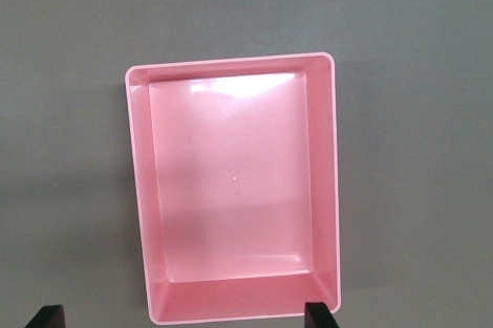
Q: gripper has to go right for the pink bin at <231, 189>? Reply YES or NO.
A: YES.
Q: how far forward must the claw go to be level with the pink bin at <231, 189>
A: ~41.9cm.
